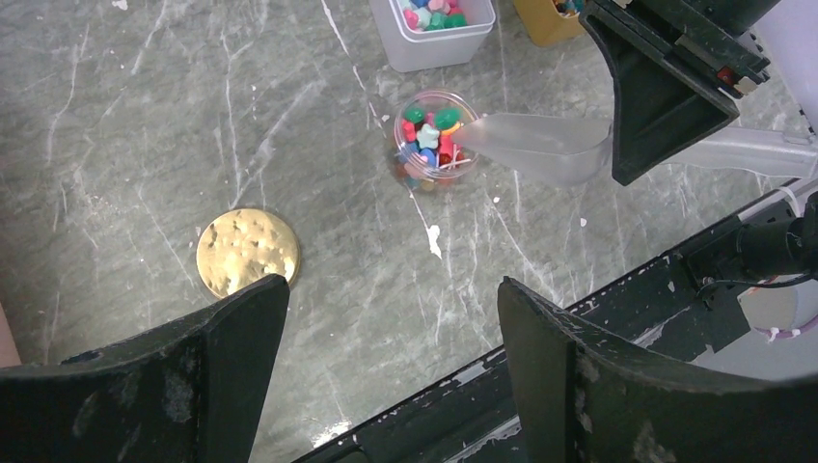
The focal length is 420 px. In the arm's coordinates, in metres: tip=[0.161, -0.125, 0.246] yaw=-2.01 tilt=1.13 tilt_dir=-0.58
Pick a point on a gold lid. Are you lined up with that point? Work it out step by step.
Gold lid: at (248, 250)
Where the gripper would land, going straight down: (327, 310)
Error right in the image ≈ -0.070 m
Error up in the image ≈ 0.048 m
Image right, in the arm's axes = (cos(yaw), sin(yaw)) = (cos(-2.01), sin(-2.01)) = (-0.425, -0.905)
Image up, in the arm's axes = (-sin(yaw), cos(yaw)) = (0.905, -0.425)
Move = error right × image right + error up × image up = -0.070 × (-0.425, -0.905) + 0.048 × (0.905, -0.425) = (0.073, 0.043) m
Target = tip + move = (0.161, -0.125) + (0.073, 0.043) = (0.234, -0.082) m
Length of the move = √(0.073² + 0.043²) = 0.085 m
Lined up (within 0.02 m)? 0.085 ≥ 0.02, so no
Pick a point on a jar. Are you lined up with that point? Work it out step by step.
Jar: at (427, 174)
Where the gripper would land, going straight down: (327, 310)
Error right in the image ≈ 0.083 m
Error up in the image ≈ 0.125 m
Image right, in the arm's axes = (cos(yaw), sin(yaw)) = (cos(-2.01), sin(-2.01)) = (-0.425, -0.905)
Image up, in the arm's axes = (-sin(yaw), cos(yaw)) = (0.905, -0.425)
Move = error right × image right + error up × image up = 0.083 × (-0.425, -0.905) + 0.125 × (0.905, -0.425) = (0.078, -0.128) m
Target = tip + move = (0.161, -0.125) + (0.078, -0.128) = (0.239, -0.253) m
Length of the move = √(0.078² + (-0.128)²) = 0.150 m
Lined up (within 0.02 m)? 0.150 ≥ 0.02, so no
